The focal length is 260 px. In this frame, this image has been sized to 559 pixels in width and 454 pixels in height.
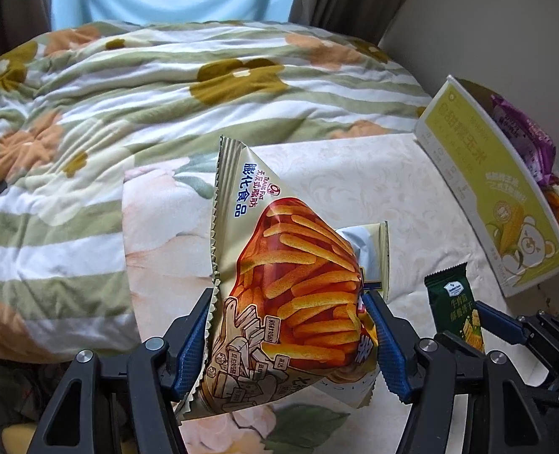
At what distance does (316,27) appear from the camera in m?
1.00

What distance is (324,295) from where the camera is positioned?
8.5 centimetres

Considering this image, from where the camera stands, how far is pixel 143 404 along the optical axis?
48 mm

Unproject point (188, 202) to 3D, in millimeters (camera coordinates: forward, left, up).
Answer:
(221, 81, 22)

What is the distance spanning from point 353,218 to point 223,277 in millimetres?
183

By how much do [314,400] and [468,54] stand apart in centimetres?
131.9

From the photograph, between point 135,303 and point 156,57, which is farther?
point 156,57

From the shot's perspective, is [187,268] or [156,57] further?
[156,57]

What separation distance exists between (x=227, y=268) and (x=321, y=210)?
164 mm

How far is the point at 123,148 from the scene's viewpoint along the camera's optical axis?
0.45m

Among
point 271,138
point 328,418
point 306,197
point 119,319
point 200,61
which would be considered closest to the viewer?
point 328,418

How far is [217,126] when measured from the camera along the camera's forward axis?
0.52 meters

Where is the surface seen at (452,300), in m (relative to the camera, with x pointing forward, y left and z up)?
(0.151, -0.123, -0.053)

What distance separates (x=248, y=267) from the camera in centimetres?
9.4

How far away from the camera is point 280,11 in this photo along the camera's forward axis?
1.04 metres

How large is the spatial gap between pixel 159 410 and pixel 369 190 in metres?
0.28

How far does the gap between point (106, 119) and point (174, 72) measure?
22.9cm

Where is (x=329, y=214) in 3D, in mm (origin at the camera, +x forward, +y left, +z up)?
(248, -49, 12)

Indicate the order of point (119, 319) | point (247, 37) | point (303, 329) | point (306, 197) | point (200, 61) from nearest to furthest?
1. point (303, 329)
2. point (306, 197)
3. point (119, 319)
4. point (200, 61)
5. point (247, 37)

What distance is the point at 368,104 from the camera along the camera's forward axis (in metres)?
0.72

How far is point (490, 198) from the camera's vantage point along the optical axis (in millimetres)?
255

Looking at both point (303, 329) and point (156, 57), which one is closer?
point (303, 329)
